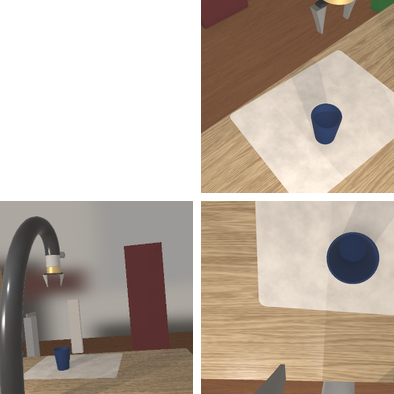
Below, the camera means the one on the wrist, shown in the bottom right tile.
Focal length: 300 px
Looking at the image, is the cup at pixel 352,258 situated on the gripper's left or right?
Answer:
right
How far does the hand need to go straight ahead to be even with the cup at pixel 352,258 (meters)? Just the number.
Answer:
0.385
